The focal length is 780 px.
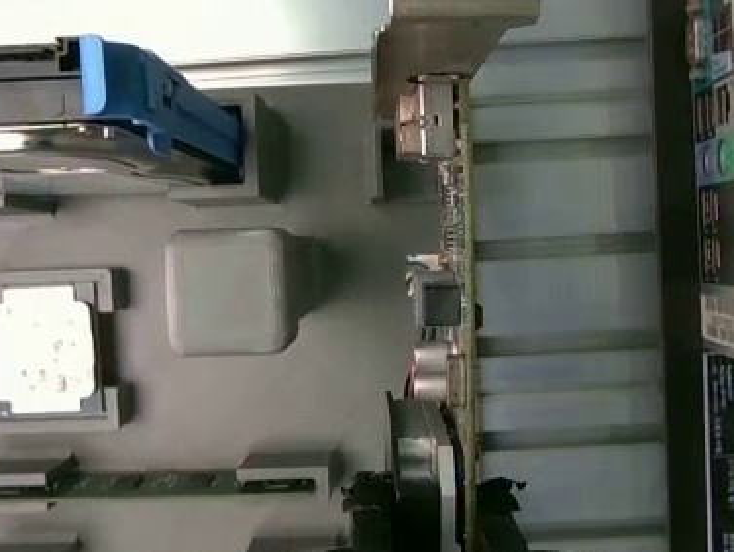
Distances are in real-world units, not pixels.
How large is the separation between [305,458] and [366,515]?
0.590 feet

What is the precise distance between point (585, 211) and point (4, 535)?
277mm

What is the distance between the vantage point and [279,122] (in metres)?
0.310

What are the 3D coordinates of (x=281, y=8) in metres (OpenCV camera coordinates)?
(-0.035, -0.110, 0.319)

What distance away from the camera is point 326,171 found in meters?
0.315

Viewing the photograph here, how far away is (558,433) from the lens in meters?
0.319

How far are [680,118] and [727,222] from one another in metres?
0.048

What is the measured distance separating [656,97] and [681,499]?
0.521 ft

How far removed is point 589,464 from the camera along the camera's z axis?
0.318 meters

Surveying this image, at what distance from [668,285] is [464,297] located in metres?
0.178

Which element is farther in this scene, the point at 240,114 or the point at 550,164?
the point at 550,164

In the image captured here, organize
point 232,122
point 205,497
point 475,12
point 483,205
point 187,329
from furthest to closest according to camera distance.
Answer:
point 483,205, point 205,497, point 232,122, point 187,329, point 475,12

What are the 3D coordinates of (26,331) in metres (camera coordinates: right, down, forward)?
(-0.134, 0.022, 0.307)

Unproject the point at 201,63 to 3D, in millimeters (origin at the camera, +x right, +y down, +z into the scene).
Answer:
(-68, -88, 322)

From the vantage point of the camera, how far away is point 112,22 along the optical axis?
323 mm

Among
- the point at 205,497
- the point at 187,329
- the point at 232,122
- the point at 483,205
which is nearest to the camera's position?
the point at 187,329

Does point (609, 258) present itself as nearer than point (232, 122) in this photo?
No

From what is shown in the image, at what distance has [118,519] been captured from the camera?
0.323m

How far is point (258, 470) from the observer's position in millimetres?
297

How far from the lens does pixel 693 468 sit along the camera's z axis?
0.988ft

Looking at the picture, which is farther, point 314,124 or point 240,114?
point 314,124

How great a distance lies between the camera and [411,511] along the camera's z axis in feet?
0.455
